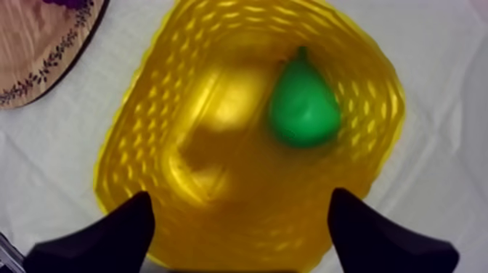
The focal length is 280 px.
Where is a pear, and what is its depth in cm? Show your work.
Position in the image: (301, 109)
Opposite edges: (280, 75), (321, 144)
Apparent span = sqrt((321 - 280)^2 + (144 - 75)^2) = 80 px
True span: about 7.3 cm
Distance = focal length * true span / apparent span = 280 * 7.3 / 80 = 25.6 cm
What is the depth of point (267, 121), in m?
0.267
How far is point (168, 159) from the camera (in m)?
0.258
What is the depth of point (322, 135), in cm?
24.2
